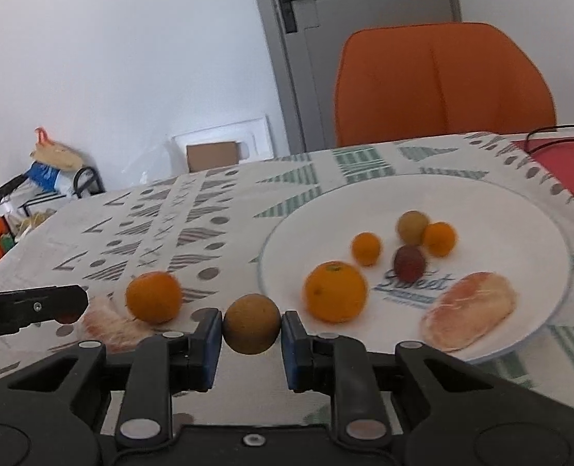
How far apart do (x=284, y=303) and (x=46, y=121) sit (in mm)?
1993

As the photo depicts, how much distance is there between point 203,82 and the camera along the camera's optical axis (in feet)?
5.180

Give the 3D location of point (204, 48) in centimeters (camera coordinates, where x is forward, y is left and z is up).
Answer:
(150.7, 34.6, 80.0)

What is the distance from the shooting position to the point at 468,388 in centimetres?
7.3

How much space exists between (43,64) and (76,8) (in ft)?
1.109

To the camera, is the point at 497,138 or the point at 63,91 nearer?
the point at 497,138

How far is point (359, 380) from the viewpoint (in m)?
0.076

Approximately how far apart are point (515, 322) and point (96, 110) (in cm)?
190.3

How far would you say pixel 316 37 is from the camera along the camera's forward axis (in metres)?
1.469

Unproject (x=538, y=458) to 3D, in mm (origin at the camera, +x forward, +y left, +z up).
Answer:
(44, -41, -36)

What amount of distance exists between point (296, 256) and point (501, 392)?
0.206m

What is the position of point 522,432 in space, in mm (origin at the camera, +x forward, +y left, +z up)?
(51, -41, -34)

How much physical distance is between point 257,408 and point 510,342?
0.132 meters

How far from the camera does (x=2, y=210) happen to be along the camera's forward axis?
1709 mm

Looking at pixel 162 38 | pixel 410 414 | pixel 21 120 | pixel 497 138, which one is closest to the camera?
pixel 410 414

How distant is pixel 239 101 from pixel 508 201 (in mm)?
1522

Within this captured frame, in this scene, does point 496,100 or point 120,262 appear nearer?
point 120,262

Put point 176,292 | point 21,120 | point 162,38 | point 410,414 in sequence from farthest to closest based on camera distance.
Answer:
1. point 21,120
2. point 162,38
3. point 176,292
4. point 410,414

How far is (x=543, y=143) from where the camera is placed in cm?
43.3

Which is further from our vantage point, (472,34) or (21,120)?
(21,120)

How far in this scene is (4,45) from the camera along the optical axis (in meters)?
1.425

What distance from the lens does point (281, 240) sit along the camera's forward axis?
0.269m

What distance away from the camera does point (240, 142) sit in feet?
5.536
